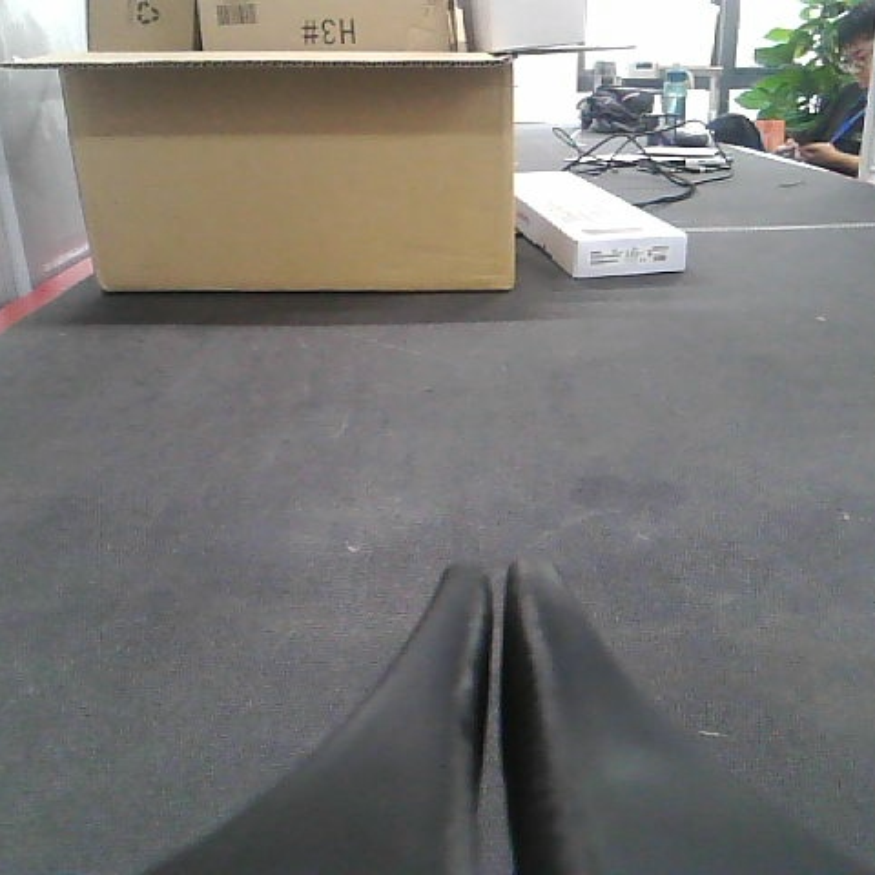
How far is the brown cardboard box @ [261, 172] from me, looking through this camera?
around 921 millimetres
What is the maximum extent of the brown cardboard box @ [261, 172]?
around 435 millimetres
